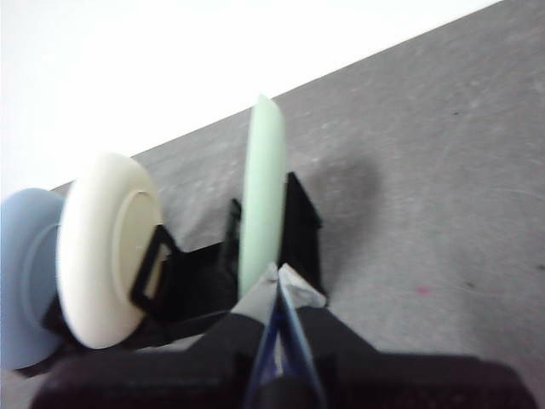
What's the distance to the spot at column 392, row 49 from the camera position? -> Approximately 67.0 cm.
closer one? the spot at column 341, row 169 / the spot at column 161, row 330 -> The spot at column 161, row 330.
Is the spot at column 406, row 46 in front of the spot at column 140, row 267, as seen from the camera? (Y/N) -> N.
Is the gap between the camera and the spot at column 515, row 350 smaller than 41 cm? (Y/N) -> Y.
Give the depth of the spot at column 446, row 329 relative to the camera. -> Approximately 29.3 cm.
